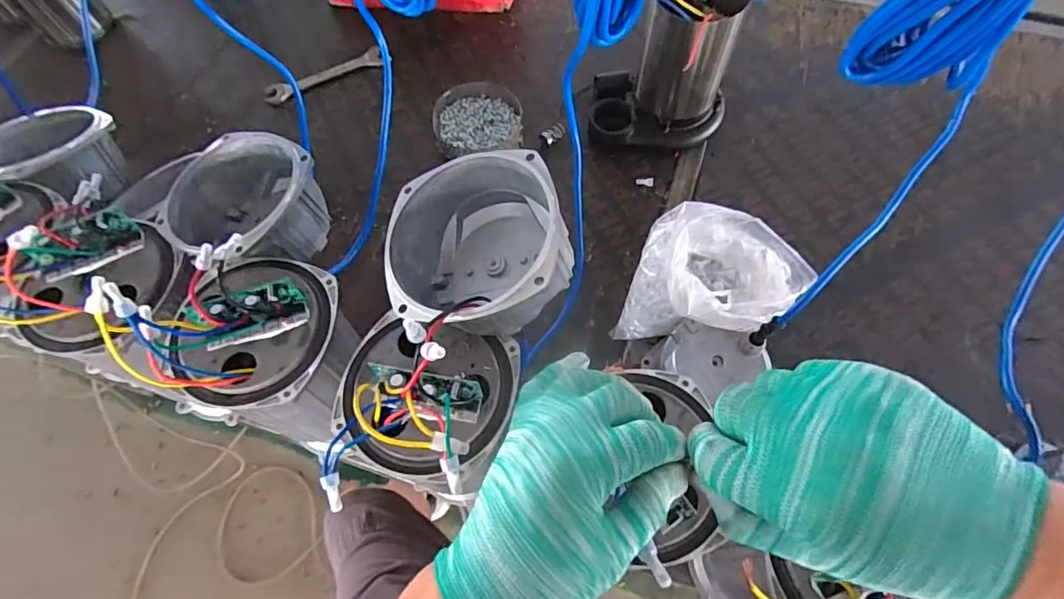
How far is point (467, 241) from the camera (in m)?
0.361
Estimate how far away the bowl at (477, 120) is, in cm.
81.7
